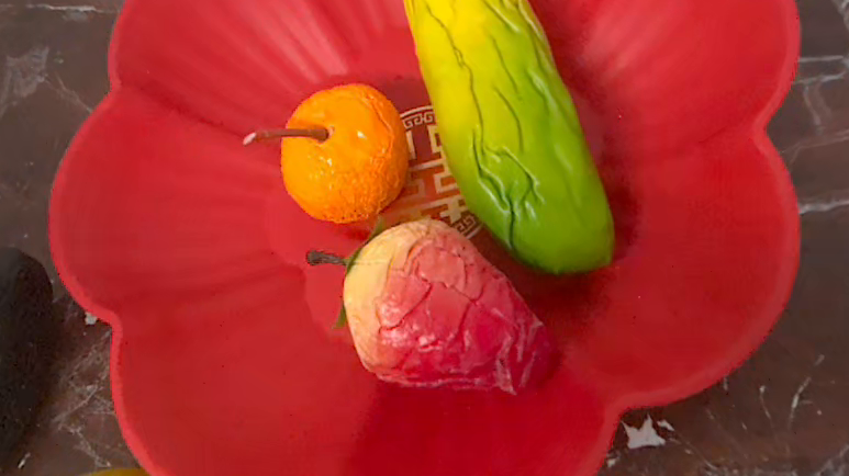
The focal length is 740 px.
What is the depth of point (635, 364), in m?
0.213
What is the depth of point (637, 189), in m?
0.261
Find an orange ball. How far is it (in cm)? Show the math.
Location: (343, 174)
Opposite edges: (282, 162), (407, 147)
Span in the image = √((407 − 282)² + (162 − 147)²) = 126 px
Actual span ≈ 4.5 cm
Depth = focal length × actual span / span in the image = 740 × 4.5 / 126 = 26.4 cm
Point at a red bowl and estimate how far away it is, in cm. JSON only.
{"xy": [263, 14], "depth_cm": 31.3}
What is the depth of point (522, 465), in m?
0.208
